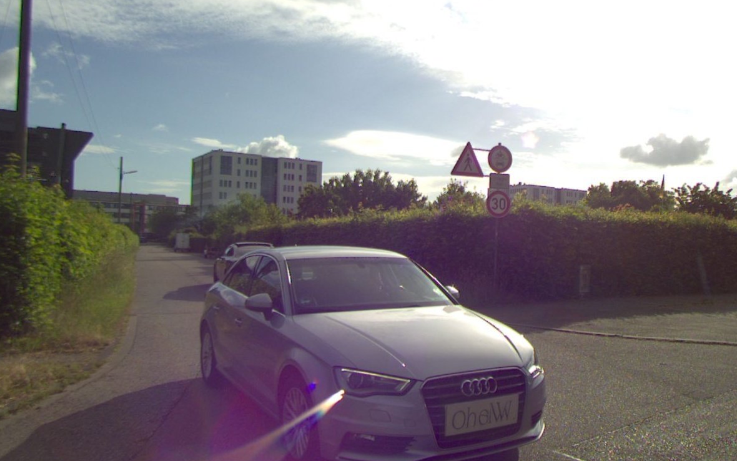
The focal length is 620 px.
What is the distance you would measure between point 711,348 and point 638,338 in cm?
117

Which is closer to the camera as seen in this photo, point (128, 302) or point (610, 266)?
point (128, 302)

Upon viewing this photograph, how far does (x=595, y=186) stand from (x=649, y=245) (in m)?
49.4

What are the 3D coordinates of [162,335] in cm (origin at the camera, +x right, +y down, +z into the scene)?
(-310, 152, 964)

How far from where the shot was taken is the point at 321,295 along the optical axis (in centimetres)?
641

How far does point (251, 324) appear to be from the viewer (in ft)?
16.8

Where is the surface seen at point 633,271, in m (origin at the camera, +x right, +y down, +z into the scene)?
(7.07, 1.05, 16.01)

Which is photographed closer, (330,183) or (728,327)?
(728,327)

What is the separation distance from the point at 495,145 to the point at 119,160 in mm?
47186

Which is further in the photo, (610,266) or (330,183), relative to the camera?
(330,183)

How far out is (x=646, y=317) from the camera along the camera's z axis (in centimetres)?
1171

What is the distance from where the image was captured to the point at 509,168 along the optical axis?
13962 millimetres

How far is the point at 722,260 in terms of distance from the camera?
18723 millimetres

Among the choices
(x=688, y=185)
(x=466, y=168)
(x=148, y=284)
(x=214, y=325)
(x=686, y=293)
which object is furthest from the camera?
(x=688, y=185)

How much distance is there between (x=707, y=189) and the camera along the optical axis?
40.8 m

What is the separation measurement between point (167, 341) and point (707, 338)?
8.17 m

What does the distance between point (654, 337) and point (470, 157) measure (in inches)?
221

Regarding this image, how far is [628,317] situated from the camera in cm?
1148

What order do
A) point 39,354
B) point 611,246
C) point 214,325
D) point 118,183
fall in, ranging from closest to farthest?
point 214,325 → point 39,354 → point 611,246 → point 118,183

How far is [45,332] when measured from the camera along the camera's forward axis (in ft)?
27.6

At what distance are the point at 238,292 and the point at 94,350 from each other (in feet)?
11.5

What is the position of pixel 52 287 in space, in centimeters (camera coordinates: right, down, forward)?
(-460, 79, 946)

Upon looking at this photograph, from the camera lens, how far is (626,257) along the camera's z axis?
15.9 m
